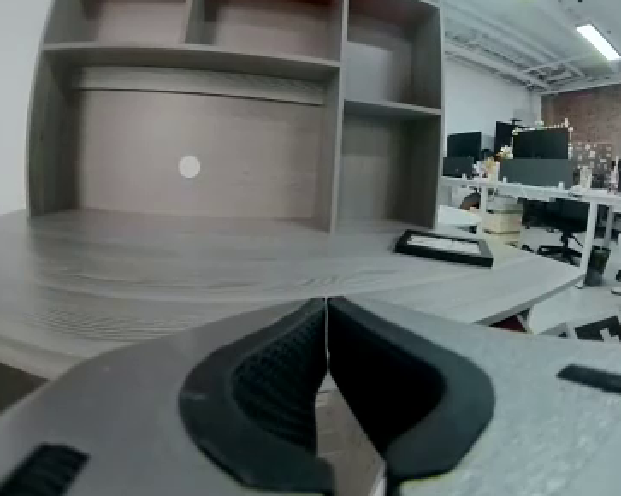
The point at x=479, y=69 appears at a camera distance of 131.3 inches.
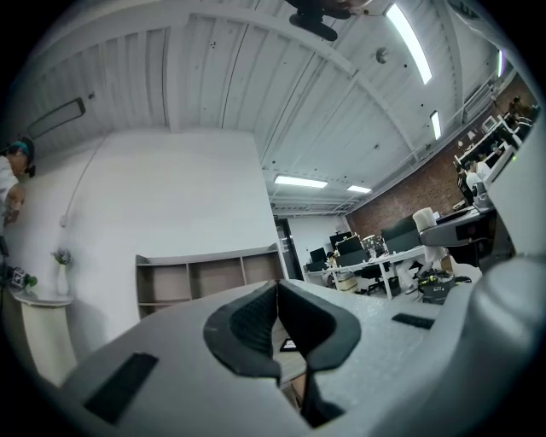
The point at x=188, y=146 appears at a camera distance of 44.4 inches.
